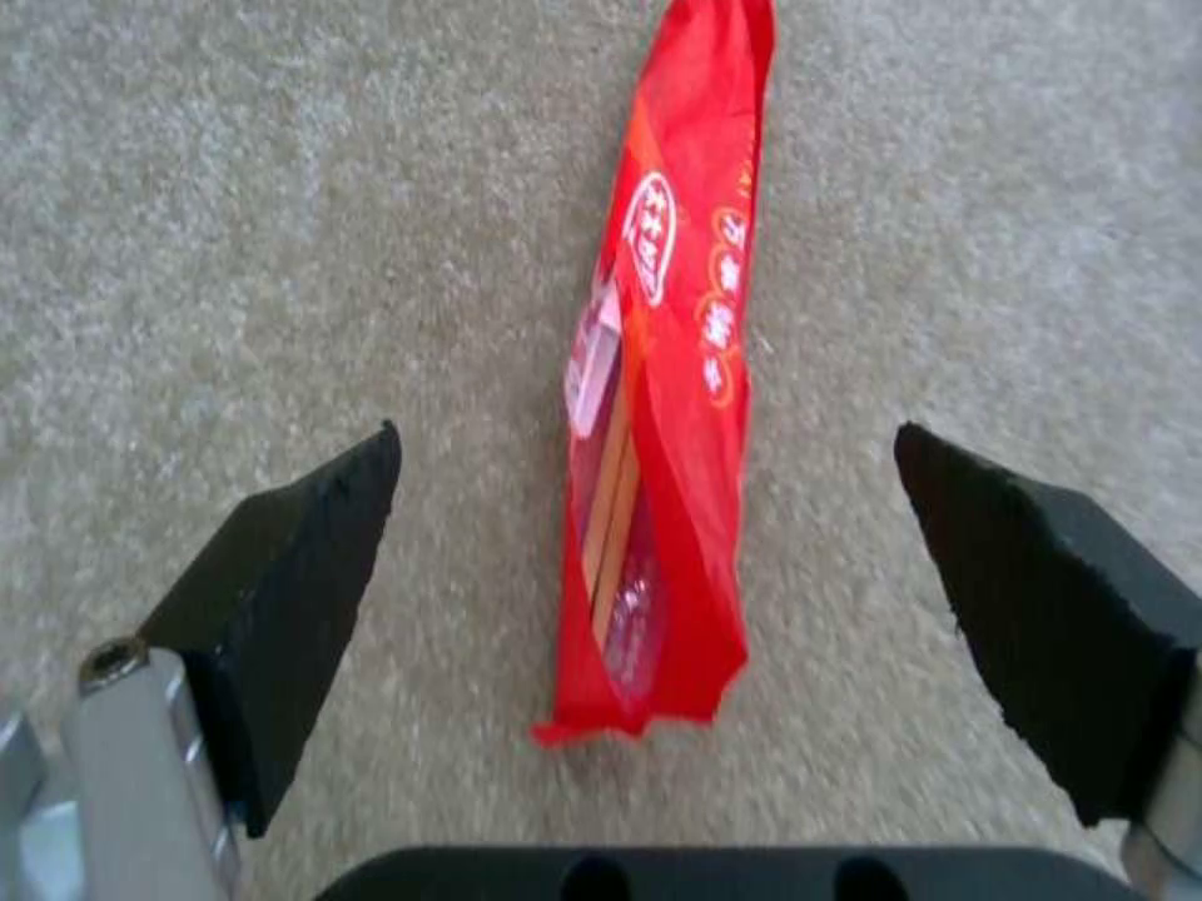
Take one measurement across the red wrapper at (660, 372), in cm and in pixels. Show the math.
Real size ≈ 5.7 cm
Edge pixels: (568, 364), (747, 380)
Apparent size = √((747 - 568)² + (380 - 364)²) = 180 px
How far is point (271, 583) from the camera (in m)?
0.08
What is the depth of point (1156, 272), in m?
0.27
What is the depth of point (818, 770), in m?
0.18
